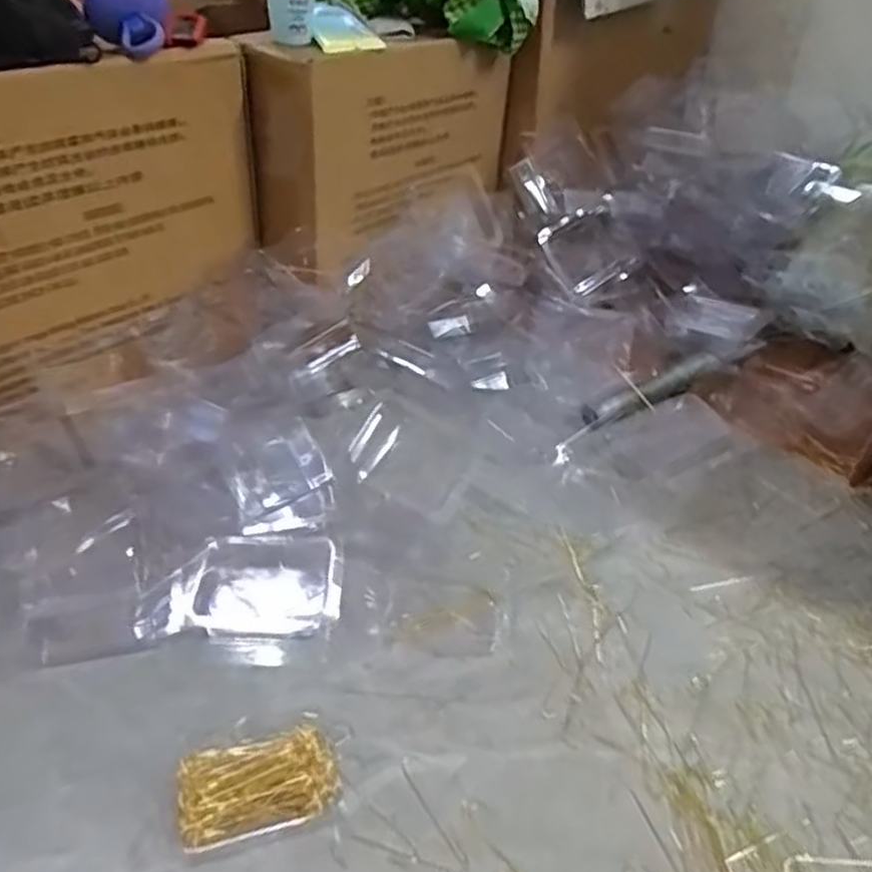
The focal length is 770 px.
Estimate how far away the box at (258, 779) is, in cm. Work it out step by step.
Edges: (176, 808), (337, 763)
Real size ≈ 7.9 cm
Size in pixels = √((337 − 176)² + (808 − 763)²) = 167 px
Distance from the camera = focal length × real size / size in pixels = 770 × 7.9 / 167 = 36.4 cm
